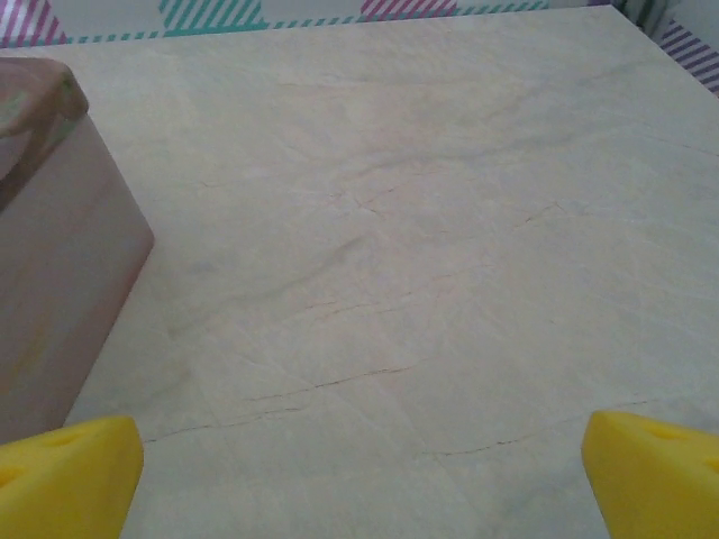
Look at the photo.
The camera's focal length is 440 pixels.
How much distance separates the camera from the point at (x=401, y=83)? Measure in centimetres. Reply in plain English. Looks like 30.3 centimetres.
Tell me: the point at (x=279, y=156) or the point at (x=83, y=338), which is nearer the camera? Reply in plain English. It's the point at (x=83, y=338).
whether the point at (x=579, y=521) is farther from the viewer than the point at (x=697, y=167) No
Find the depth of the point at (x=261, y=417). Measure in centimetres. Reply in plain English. It's about 15.9 centimetres away.
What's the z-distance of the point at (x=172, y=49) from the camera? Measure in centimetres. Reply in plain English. Close to 34.6 centimetres.
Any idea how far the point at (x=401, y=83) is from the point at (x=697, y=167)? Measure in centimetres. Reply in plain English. My estimate is 18.2 centimetres.
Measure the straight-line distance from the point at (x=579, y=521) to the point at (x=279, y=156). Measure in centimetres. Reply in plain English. Straight line: 21.9 centimetres.
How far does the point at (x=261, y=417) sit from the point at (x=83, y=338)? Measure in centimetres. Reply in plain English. Close to 7.5 centimetres.
